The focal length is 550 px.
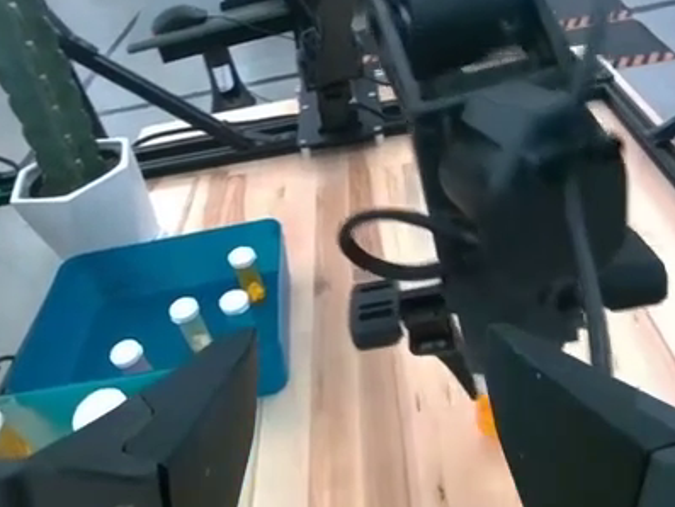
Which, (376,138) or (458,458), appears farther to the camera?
(376,138)

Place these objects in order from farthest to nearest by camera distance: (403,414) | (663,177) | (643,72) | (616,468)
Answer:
(643,72) > (663,177) > (403,414) > (616,468)

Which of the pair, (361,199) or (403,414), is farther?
(361,199)

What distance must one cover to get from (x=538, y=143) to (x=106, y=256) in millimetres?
527

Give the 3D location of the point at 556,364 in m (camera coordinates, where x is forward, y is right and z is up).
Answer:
(0.086, 0.034, -0.017)

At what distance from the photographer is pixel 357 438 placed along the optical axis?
1.492ft

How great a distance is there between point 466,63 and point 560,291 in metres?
0.12

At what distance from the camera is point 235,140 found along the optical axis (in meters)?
0.82

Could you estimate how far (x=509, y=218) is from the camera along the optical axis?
0.728ft

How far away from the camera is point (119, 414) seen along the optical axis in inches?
2.68

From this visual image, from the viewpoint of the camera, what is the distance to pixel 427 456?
431 mm

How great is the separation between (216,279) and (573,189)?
479 mm

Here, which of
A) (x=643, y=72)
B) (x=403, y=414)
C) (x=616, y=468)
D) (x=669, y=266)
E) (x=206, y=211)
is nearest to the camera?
(x=616, y=468)

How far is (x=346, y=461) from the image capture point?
0.44 m

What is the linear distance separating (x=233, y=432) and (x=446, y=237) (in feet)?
0.77

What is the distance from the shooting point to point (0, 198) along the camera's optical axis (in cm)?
89.2

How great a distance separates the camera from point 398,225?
65.4 cm

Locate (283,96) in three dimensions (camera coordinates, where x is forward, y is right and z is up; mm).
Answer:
(2957, -294, 847)

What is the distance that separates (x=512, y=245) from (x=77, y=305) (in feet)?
1.73

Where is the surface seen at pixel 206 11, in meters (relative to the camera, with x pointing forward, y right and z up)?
(1.238, -0.298, 0.551)

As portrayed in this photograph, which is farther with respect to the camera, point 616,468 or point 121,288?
point 121,288

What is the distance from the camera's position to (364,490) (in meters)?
0.42

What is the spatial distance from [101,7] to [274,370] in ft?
14.71
